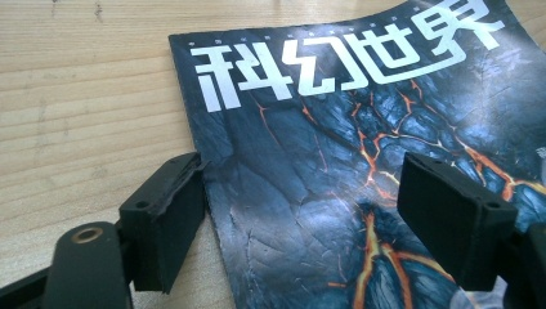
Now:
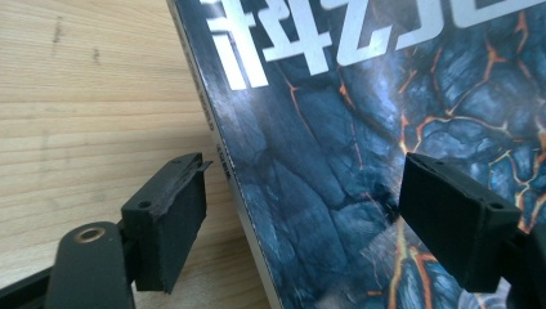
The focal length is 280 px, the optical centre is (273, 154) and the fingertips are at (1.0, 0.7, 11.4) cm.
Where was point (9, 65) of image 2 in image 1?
[7, 31]
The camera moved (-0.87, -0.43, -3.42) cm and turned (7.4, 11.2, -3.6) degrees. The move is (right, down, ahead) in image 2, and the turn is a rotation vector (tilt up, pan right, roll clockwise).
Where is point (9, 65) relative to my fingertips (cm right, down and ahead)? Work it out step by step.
In image 1: (7, 31)
Lens distortion: small
With the camera's turn undone = (7, 31) rotated by (-7.4, -11.2, 3.6) degrees = (-91, 28)
Shift in x = -91 - 9 = -100 px
Pixels from centre = -91 - 273 = -364 px
Depth = (focal length * move right - pixels from centre * move ahead) / shift = (280 * (-0.87) - (-364) * (-3.42)) / (-100) = (-243.6 - 1244.88) / (-100) = -1488.48 / (-100) = 14.9 cm
Right of the camera = (x - centre x) * depth / focal length = (9 - 273) * 14.9 / 280 = -14.0 cm
Down from the camera = (y - centre y) * depth / focal length = (65 - 154) * 14.9 / 280 = -4.7 cm
Offset = (right, down, depth) - fingertips = (-14.0, -4.7, 14.9) - (1.0, 0.7, 11.4) = (-15.0, -5.4, 3.5) cm
Between the fingers? no
